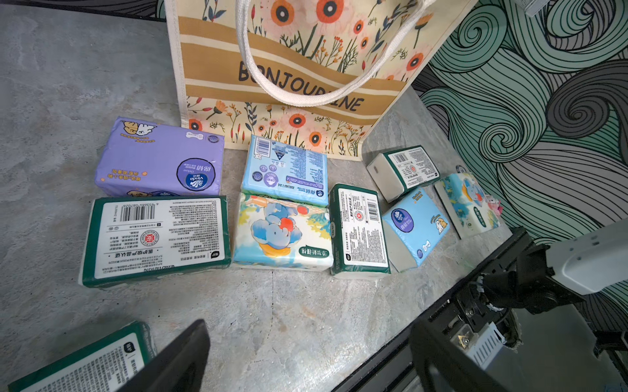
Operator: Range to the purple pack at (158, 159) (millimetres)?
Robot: About 281 mm.
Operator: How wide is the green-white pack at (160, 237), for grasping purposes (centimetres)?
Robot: About 8.7 cm.
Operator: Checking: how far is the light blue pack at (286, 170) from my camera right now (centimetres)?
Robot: About 34.4 cm.
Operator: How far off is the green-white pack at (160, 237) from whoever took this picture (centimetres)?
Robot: About 24.7 cm.
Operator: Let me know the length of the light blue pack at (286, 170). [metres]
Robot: About 0.130 m.
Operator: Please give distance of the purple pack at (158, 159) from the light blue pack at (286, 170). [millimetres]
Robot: About 170 mm.
